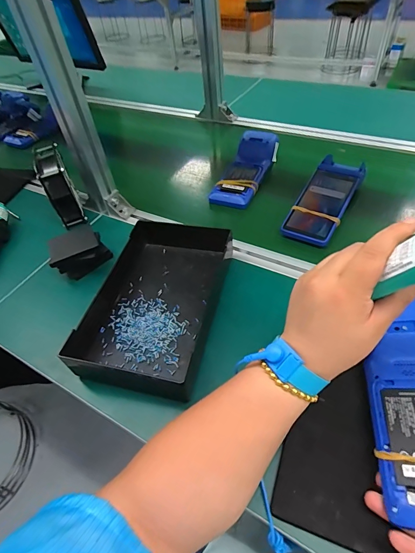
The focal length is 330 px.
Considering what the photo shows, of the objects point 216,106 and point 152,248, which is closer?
point 152,248

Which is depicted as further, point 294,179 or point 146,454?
point 294,179

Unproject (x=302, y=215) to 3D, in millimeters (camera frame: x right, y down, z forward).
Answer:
(163, -105, 578)

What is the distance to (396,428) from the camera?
32.2 cm

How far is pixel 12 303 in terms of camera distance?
1.862 ft

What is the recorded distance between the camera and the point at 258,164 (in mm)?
729

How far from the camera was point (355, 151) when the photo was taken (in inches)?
30.04

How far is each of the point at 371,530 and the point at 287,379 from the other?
155 mm

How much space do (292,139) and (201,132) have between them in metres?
0.306

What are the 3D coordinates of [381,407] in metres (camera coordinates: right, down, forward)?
(0.177, 0.134, 0.342)

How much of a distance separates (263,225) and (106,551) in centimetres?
69.2

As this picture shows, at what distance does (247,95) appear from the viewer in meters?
1.089

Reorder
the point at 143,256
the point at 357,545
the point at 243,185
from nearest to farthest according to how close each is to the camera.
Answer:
the point at 357,545 → the point at 143,256 → the point at 243,185

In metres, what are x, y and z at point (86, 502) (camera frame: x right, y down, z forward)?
(-0.097, 0.182, 0.270)

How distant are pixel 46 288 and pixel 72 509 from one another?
42.5 cm

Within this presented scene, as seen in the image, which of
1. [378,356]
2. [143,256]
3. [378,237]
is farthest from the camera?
[143,256]

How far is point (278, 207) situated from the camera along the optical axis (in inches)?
31.72

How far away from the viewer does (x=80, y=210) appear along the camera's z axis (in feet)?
2.117

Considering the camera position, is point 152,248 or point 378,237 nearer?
point 378,237

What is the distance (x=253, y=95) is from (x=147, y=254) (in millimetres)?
835

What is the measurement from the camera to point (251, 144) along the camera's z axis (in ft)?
2.364

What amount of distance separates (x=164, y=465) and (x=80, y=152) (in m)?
0.515

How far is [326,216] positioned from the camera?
22.29 inches
